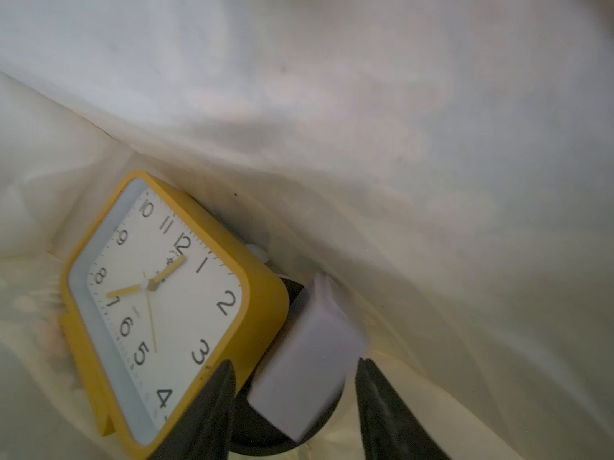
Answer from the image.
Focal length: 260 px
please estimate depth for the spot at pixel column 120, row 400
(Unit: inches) 5.0
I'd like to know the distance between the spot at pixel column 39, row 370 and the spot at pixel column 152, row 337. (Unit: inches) 2.6
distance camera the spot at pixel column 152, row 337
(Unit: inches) 5.4
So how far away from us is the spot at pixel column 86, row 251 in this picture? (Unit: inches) 6.5
